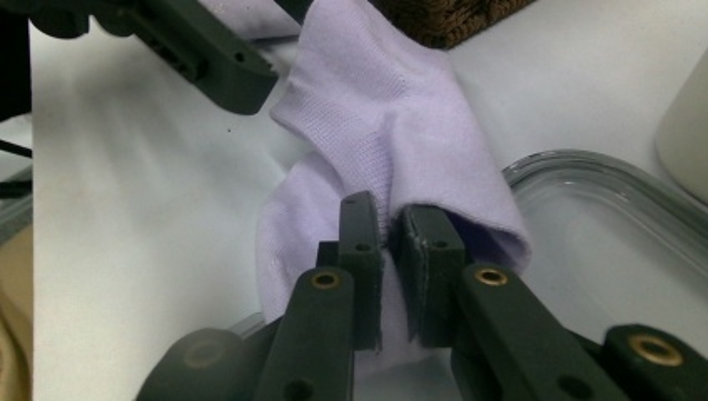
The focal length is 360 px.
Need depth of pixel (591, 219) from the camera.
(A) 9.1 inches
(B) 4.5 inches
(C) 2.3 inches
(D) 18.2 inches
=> B
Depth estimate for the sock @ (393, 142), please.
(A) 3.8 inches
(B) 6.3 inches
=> A
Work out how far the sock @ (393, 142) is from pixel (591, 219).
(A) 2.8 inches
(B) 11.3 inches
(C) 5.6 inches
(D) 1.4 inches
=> A
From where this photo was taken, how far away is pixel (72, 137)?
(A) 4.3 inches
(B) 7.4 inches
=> B
